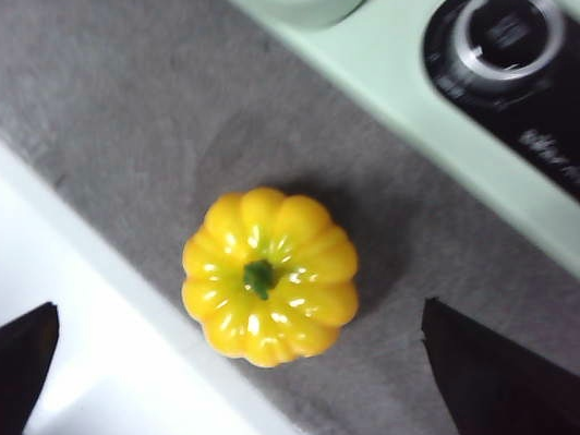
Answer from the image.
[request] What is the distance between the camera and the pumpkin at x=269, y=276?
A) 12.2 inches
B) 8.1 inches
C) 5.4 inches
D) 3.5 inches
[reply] B) 8.1 inches
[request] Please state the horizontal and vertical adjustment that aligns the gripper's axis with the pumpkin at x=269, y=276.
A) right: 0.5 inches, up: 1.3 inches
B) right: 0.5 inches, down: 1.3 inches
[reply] B) right: 0.5 inches, down: 1.3 inches
